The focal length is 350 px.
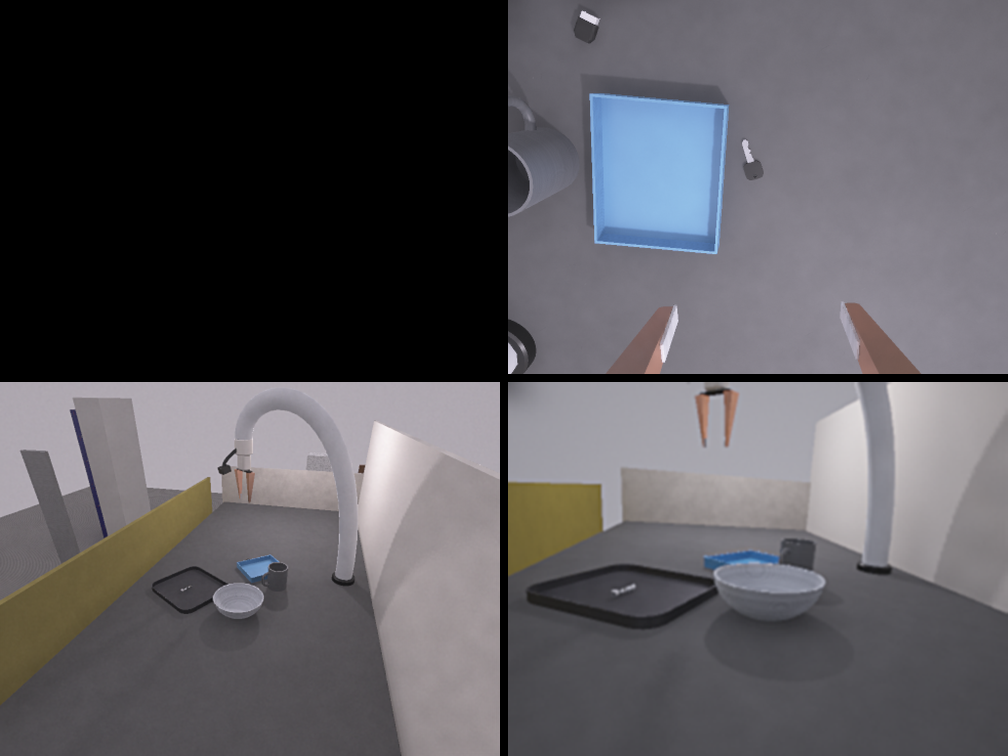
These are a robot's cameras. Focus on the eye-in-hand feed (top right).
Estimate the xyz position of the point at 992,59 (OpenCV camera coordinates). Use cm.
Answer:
(24.3, -13.4, 37.2)

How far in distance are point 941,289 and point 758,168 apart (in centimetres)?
27.7

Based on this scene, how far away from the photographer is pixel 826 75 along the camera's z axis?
377mm

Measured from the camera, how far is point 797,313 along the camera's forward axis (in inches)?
18.12

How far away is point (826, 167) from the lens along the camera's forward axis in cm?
40.5

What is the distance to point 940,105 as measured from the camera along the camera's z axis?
15.16 inches

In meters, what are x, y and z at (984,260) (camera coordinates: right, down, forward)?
(0.273, 0.089, 0.437)

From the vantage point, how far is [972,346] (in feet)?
1.551

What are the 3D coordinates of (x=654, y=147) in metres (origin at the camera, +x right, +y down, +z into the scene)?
(-0.118, -0.045, 0.396)

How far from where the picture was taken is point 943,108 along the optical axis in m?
0.386

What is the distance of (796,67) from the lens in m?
0.374

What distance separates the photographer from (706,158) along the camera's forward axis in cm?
39.9

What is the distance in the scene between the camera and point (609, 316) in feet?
1.518
